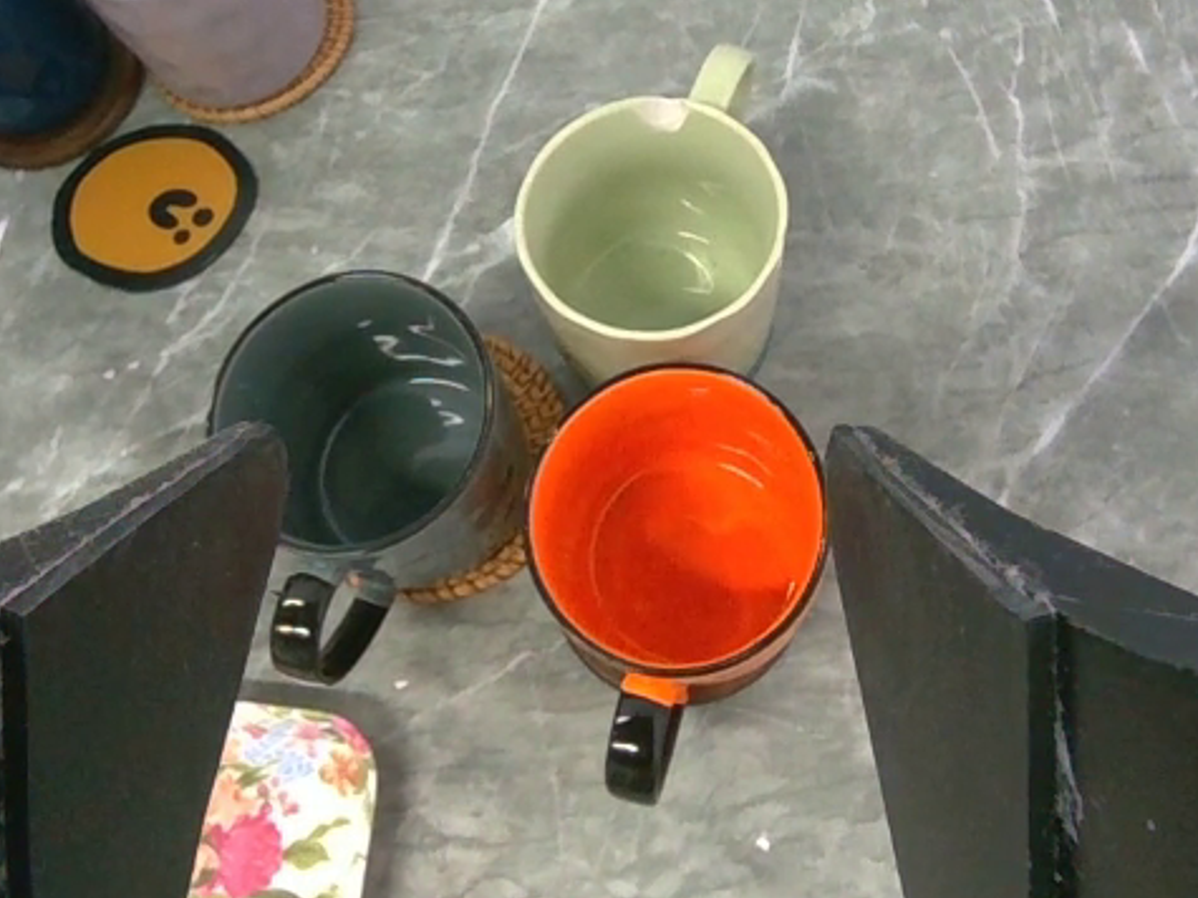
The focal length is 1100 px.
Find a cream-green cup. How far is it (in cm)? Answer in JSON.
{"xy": [651, 203], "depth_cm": 40.5}
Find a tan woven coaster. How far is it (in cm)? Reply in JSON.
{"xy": [341, 13], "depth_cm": 50.6}
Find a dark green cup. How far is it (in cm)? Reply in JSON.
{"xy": [356, 367], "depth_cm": 38.3}
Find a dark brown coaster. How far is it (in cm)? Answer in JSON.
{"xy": [21, 152], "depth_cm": 49.2}
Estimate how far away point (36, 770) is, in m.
0.09
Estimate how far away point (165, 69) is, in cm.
45.9
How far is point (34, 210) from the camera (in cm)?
48.7
